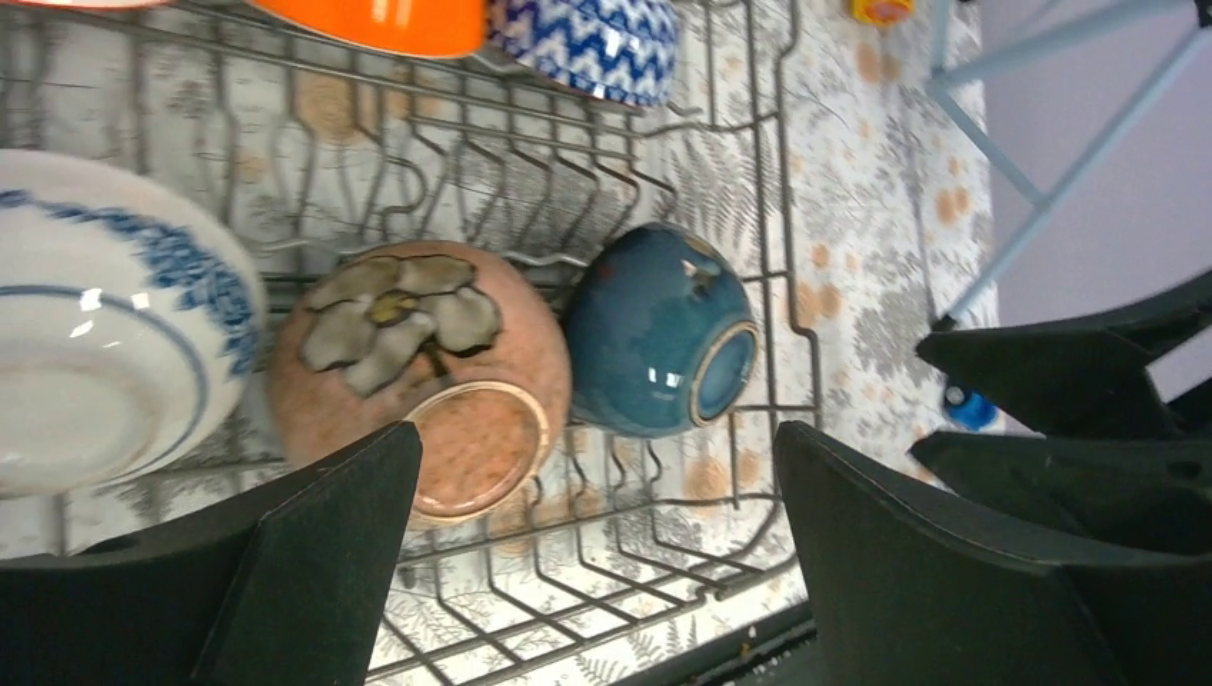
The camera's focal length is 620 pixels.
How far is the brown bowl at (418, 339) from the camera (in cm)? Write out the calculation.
True size ≈ 11.1 cm
Edges: (293, 310), (553, 437)
Size in the image = √((553 - 293)² + (437 - 310)²) = 289 px
Distance = focal length × true size / size in the image = 620 × 11.1 / 289 = 23.8 cm
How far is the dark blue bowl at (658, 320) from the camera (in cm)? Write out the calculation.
True size ≈ 10.8 cm
Edges: (647, 225), (671, 434)
Size in the image = √((671 - 647)² + (434 - 225)²) = 210 px
Distance = focal length × true size / size in the image = 620 × 10.8 / 210 = 31.9 cm
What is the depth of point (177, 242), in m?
0.190
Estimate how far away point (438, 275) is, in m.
0.235
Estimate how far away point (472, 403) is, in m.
0.226
